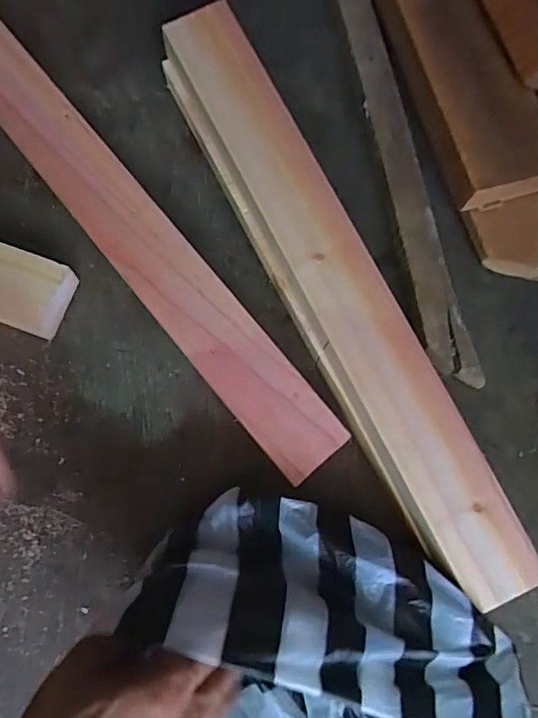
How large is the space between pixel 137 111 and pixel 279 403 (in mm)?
295

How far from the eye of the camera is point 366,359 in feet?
1.18

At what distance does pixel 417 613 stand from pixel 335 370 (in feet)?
0.56

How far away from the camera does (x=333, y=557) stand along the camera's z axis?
326 millimetres

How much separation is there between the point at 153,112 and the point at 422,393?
1.109ft

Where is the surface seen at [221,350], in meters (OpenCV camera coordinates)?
(-0.038, -0.006, 0.390)

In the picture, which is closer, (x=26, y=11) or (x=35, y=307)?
(x=35, y=307)

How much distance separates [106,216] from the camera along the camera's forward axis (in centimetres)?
41.2

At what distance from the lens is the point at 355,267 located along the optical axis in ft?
1.19

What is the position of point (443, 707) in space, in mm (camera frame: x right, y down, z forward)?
(98, 197, 284)

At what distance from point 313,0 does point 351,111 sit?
0.14 meters

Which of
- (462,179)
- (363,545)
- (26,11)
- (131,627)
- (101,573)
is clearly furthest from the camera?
(26,11)

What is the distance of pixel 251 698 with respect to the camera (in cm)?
32.1

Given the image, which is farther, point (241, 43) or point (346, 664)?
point (241, 43)

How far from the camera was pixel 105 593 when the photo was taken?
37.4cm

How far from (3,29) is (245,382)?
365 millimetres

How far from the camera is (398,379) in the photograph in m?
0.35

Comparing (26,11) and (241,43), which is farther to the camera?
(26,11)

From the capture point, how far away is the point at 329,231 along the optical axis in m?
0.37

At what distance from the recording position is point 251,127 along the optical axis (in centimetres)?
37.7

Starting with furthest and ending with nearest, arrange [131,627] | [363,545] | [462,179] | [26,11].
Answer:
[26,11]
[462,179]
[363,545]
[131,627]

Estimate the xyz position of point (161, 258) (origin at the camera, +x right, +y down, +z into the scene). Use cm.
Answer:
(-8.5, -7.9, 40.1)

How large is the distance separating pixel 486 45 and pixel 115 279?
36.2cm
